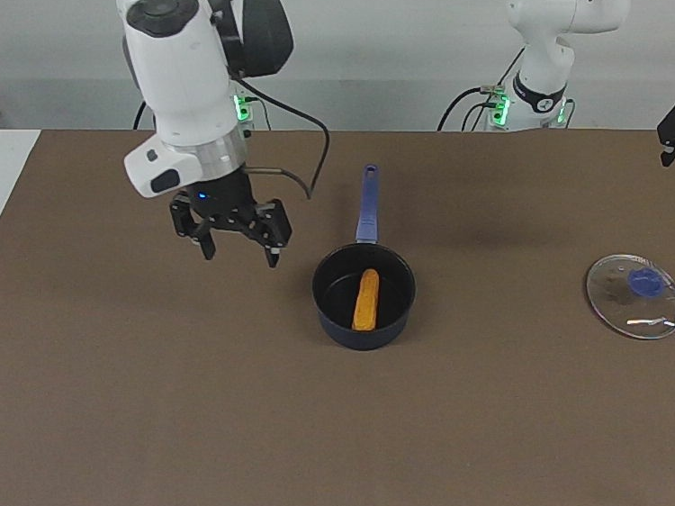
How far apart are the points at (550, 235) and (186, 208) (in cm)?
70.0
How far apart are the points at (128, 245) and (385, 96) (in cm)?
119.7
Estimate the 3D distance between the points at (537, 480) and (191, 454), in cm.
51.6
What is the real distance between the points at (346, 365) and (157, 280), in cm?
38.3
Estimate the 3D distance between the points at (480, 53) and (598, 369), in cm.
124.3
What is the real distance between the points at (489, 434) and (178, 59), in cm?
69.0
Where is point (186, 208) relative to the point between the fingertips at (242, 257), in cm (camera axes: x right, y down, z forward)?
-5.9, -6.5, -5.3
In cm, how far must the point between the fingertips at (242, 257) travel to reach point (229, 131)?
22.0
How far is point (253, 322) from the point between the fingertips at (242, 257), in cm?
24.6
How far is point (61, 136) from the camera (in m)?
1.215
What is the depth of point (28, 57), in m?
1.820
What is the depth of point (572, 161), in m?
1.184
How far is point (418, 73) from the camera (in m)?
1.913
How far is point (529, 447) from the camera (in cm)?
84.2
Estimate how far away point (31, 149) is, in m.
1.199
